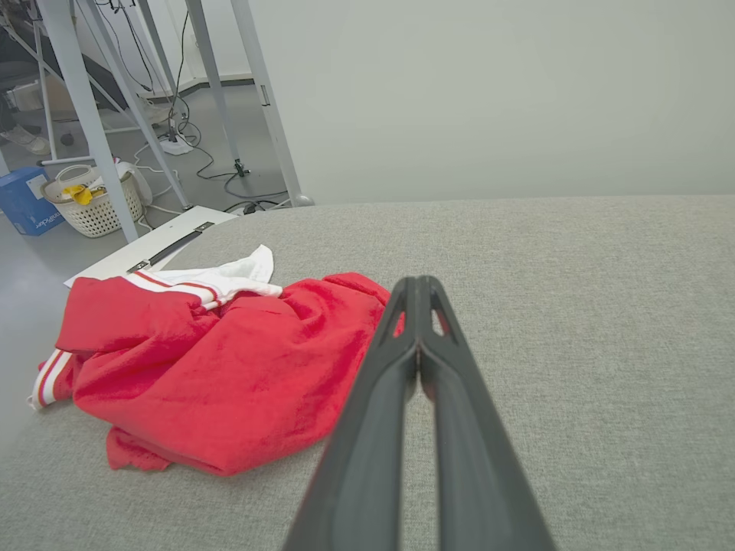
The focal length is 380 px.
**Question:** What's the distance from my viewpoint to the point at (674, 402)?
**Answer:** 198 millimetres

**Question:** depth of the point at (178, 514)
**Answer:** 208 millimetres

**Question:** In this picture, how far from the camera is the point at (621, 437)?
**Answer:** 191 millimetres

**Question:** Checking: how far is the point at (71, 327) from my camera right now?
**Answer:** 277 millimetres

**Question:** What is the distance between the camera and the point at (729, 379)?
**Answer:** 200 millimetres

